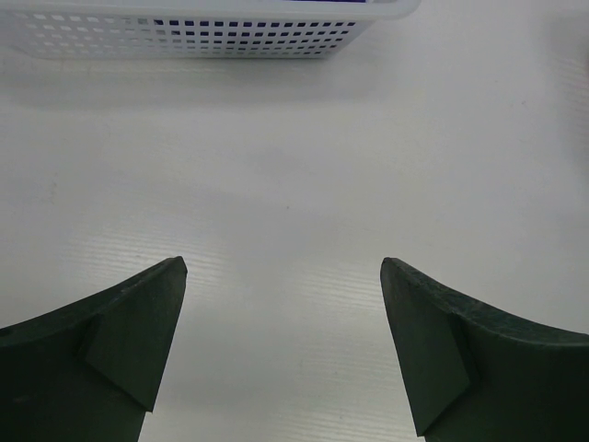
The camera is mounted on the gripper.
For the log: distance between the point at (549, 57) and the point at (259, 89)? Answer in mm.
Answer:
~362 millimeters
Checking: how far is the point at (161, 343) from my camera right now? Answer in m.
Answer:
That's 0.123 meters.
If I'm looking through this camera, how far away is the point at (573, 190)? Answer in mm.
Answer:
I'd estimate 396 millimeters.
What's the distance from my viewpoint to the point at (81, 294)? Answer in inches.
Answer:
Roughly 10.7 inches from the viewpoint.
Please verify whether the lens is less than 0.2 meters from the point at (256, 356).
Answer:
no
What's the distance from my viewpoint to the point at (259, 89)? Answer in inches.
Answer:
The depth is 13.3 inches.
